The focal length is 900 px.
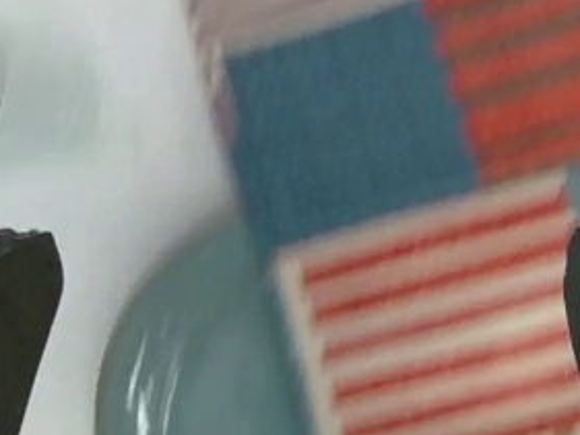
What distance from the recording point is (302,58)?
0.440m

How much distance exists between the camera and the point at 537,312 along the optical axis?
404mm

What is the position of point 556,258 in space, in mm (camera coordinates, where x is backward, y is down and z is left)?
(-405, 18, -120)

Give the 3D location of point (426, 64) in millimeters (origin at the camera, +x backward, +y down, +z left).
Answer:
(-425, -74, -65)

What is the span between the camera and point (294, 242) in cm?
43.1

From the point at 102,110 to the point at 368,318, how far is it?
17.7 cm

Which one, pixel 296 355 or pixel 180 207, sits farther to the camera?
pixel 180 207

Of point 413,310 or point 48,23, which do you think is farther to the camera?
point 48,23

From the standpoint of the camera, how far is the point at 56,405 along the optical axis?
0.484 m

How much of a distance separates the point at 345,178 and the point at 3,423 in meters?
0.311

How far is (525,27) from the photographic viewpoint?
0.413 metres

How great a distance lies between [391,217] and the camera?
1.390 feet

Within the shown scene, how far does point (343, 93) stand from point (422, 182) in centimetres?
5.8

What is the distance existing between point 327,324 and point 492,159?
0.356 ft

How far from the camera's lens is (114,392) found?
458 mm

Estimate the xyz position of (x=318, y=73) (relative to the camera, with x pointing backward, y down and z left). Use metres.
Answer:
(-0.438, -0.071, -0.014)

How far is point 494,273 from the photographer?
41.0 centimetres

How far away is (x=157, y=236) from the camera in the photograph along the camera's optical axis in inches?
18.35

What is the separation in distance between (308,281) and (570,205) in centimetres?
12.6

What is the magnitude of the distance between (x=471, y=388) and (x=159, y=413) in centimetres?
15.6

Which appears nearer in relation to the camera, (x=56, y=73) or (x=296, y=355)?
(x=296, y=355)
